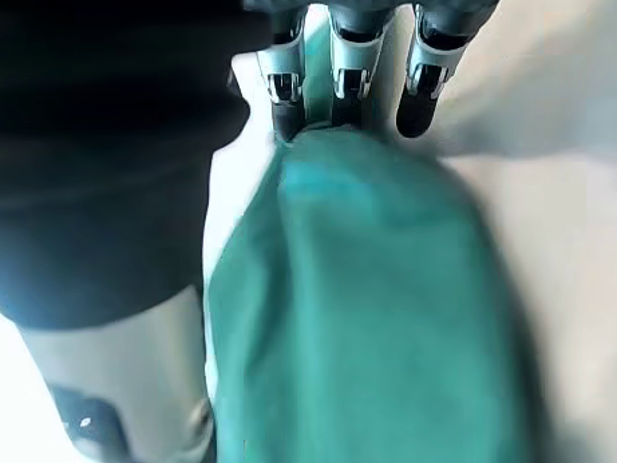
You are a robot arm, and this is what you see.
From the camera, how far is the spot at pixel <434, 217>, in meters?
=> 0.128 meters.
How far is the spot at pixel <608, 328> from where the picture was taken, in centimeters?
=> 9.2 centimeters.
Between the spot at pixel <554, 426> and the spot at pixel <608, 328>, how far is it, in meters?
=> 0.030 meters.
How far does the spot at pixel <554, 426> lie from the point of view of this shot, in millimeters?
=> 102 millimeters.
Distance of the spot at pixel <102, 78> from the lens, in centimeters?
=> 4.6 centimeters.
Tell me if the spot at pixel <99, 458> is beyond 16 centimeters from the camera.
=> No.
